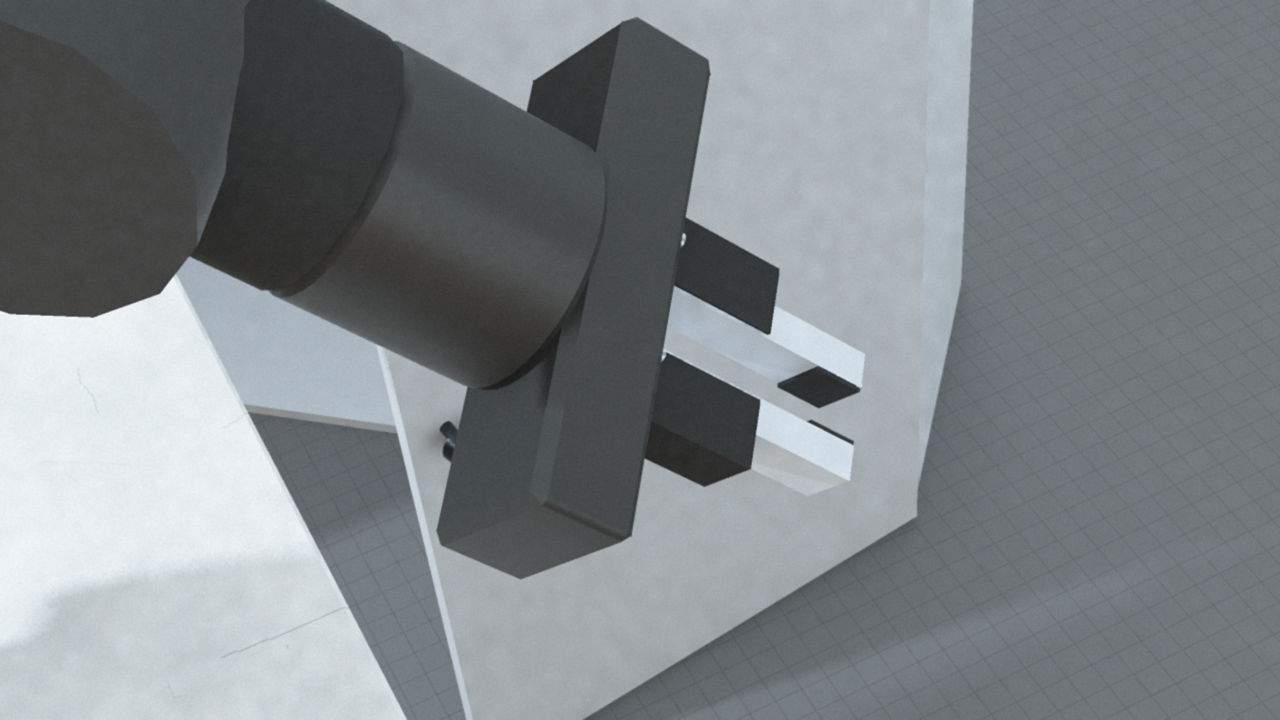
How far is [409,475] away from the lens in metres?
1.499

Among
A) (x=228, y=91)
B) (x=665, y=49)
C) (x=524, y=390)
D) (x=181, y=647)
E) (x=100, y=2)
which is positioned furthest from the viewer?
(x=181, y=647)

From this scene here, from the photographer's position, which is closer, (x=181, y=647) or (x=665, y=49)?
(x=665, y=49)

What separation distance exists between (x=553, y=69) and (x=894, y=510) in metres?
1.310

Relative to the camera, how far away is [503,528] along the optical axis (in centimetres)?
53.8

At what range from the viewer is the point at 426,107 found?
51.9 centimetres

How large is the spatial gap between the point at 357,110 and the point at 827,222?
1093 mm

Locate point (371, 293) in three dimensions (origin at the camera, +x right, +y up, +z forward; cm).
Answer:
(-6.3, 1.6, 52.4)

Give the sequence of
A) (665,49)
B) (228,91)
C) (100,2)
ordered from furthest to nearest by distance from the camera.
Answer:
(665,49)
(228,91)
(100,2)

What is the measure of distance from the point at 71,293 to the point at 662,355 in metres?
0.148

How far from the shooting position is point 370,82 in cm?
51.1

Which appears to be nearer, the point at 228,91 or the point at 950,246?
the point at 228,91

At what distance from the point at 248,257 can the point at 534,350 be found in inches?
2.89

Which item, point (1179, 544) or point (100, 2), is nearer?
point (100, 2)

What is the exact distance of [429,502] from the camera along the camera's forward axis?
1511 mm

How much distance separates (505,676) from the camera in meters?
1.692

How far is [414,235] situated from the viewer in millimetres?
517

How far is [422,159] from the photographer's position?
0.515m

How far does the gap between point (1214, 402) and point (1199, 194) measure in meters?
0.269

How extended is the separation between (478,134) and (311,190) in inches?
1.78

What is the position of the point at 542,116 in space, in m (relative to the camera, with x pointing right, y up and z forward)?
(-0.026, 0.066, 0.602)

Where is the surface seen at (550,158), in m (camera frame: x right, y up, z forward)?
(-0.022, 0.049, 0.540)

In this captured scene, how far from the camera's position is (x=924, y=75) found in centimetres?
154.3
